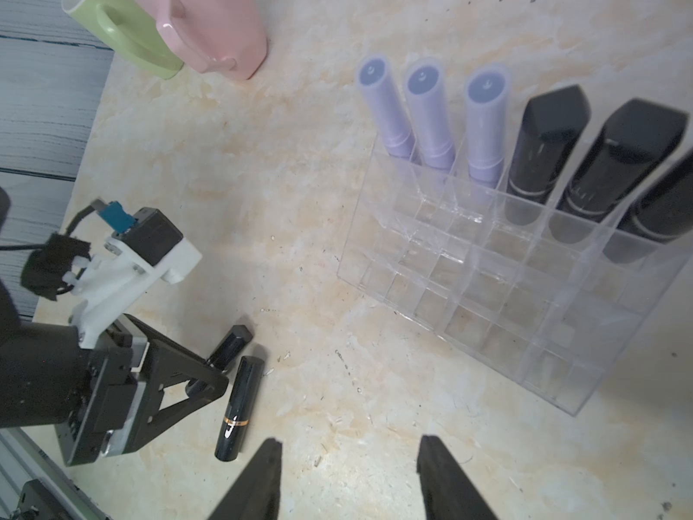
Measured from the camera, pixel 421,133 is 14.3 centimeters away.
The estimated depth of pixel 348,157 from the camera is 25.6 centimeters.
Comparing how far pixel 578,123 and pixel 403,454 are from the camera, the nearer is pixel 578,123.
